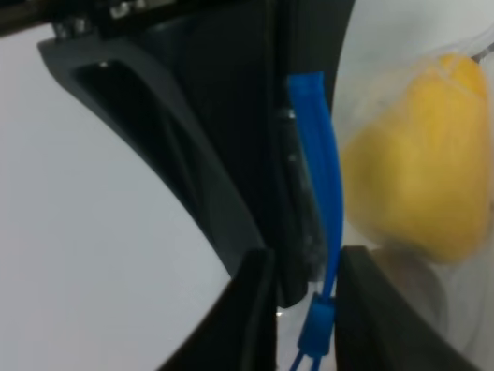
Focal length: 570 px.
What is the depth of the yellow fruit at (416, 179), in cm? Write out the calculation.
Physical size ≈ 6.9 cm
Edge pixels: (416, 77), (416, 247)
Size in pixels = 247 − 77 = 170 px
Depth = focal length × physical size ÷ size in pixels = 570 × 6.9 ÷ 170 = 23.1 cm
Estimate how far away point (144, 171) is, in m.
0.417
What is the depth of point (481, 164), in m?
0.221
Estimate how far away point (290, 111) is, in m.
0.118
